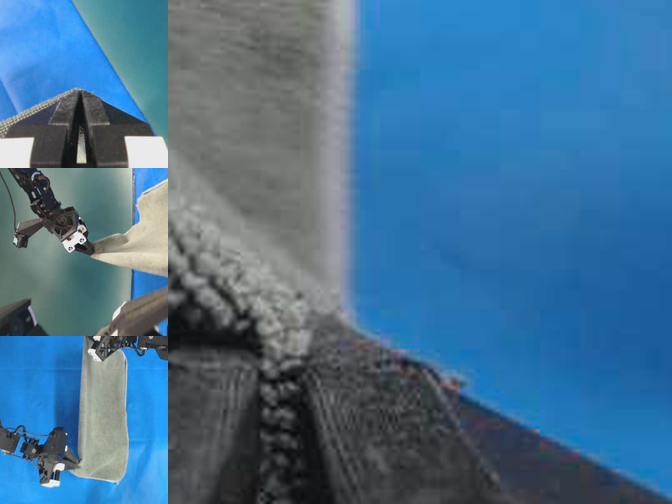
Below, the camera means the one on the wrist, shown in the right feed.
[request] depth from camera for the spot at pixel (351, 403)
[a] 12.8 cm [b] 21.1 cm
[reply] a
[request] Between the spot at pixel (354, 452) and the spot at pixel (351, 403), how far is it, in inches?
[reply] 0.5 in
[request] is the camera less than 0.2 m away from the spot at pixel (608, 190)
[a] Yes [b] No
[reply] b
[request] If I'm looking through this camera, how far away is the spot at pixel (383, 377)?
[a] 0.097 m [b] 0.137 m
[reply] b
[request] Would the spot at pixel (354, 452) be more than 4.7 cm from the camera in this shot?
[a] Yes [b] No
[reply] a
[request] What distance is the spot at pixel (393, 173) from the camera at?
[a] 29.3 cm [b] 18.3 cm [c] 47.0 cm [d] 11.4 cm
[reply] a
